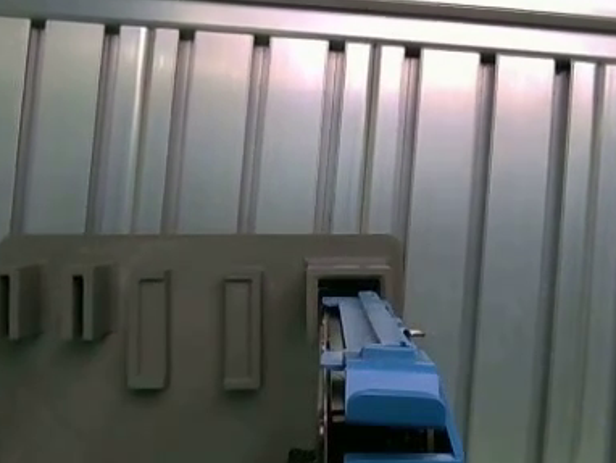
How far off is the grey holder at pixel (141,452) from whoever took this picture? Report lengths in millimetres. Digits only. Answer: 328
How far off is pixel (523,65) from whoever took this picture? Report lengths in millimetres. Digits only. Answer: 325
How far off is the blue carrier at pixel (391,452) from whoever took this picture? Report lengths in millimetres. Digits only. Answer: 115
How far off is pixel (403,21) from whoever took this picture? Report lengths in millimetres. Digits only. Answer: 325
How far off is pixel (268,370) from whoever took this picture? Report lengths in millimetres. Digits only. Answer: 324
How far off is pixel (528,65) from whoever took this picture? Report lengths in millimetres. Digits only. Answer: 324
